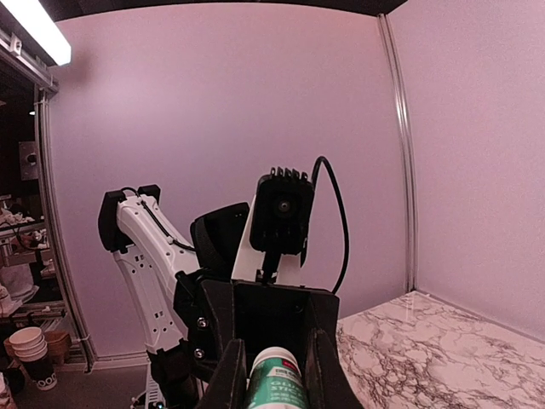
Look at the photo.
What's the difference between how far the point at (321, 42) is and how far the point at (306, 203) is from the camera?
[A] 0.593 metres
[B] 0.274 metres
[A] 0.593 metres
What's the difference between how far the point at (33, 210) is and how far the point at (202, 348) is from the camera?
[A] 0.508 metres
[B] 1.256 metres
[C] 1.975 metres
[D] 0.799 metres
[A] 0.508 metres
What's the difference between how far the point at (58, 398) is and how far the point at (310, 373) is from the camera?
[A] 0.376 metres
[B] 0.794 metres
[C] 0.179 metres
[D] 0.085 metres
[A] 0.376 metres
So how far is the point at (58, 398) from the point at (33, 210)?
[A] 0.327 metres
[B] 0.206 metres
[C] 0.129 metres
[D] 0.520 metres
[D] 0.520 metres
